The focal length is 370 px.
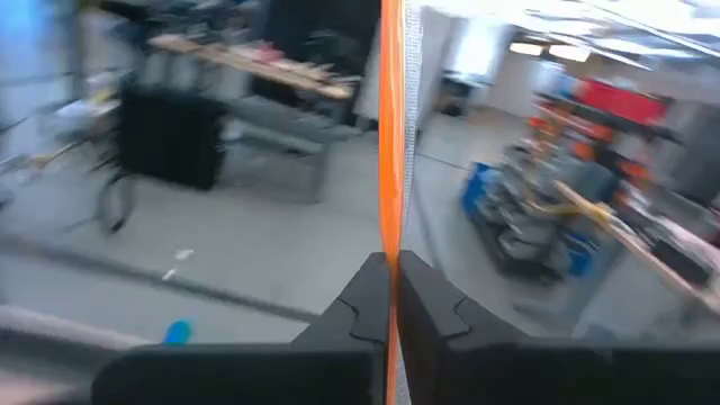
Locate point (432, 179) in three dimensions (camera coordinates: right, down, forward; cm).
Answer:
(83.1, -28.4, 404.5)

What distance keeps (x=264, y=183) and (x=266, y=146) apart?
10.92 inches

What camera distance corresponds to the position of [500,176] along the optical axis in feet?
10.084

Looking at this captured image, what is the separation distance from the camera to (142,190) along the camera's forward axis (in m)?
2.196

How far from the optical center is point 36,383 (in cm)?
33.9

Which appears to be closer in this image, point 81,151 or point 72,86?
point 81,151

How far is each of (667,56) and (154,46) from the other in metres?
3.554

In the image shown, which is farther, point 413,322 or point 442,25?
point 442,25

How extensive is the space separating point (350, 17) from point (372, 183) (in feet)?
4.795

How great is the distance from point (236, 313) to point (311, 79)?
157.8cm

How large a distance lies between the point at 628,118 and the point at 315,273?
6.721ft

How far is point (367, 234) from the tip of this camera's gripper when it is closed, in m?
2.462

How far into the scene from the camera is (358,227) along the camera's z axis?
2.604 m

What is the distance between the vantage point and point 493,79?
490.7cm

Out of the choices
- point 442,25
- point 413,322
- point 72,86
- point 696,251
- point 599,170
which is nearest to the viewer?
point 413,322

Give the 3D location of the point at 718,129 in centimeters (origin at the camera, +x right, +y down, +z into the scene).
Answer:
(226.6, -47.2, 227.9)

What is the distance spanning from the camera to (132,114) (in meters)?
2.104

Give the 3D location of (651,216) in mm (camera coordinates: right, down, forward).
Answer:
(1588, 61, 1951)

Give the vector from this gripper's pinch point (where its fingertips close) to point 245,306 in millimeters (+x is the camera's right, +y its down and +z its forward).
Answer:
(-512, 438, 1535)

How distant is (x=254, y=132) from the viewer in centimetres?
285.3

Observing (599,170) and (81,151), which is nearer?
(599,170)

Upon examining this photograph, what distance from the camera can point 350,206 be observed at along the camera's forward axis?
2.877 metres

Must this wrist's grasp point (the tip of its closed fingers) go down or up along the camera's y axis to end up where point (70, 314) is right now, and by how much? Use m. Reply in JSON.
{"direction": "down", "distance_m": 0.390}

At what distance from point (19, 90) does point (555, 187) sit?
3990 mm

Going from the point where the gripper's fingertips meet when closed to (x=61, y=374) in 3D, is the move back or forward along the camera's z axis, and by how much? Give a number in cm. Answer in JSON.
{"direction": "forward", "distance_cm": 24.3}

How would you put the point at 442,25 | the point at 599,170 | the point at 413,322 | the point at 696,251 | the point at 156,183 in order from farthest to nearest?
the point at 442,25, the point at 156,183, the point at 599,170, the point at 696,251, the point at 413,322

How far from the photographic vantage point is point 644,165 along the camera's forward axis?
198.9cm
